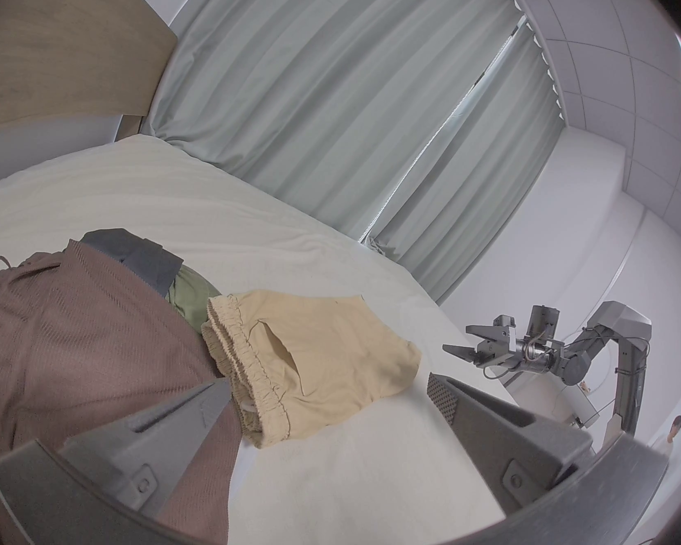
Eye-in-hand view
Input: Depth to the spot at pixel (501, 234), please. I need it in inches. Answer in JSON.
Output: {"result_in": 75.6}
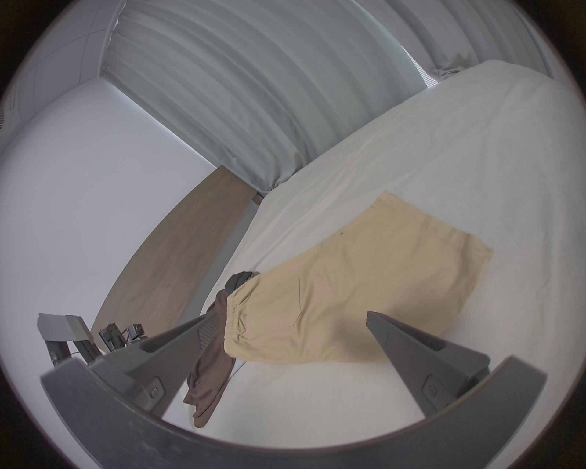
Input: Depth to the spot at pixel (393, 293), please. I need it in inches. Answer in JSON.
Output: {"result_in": 7.2}
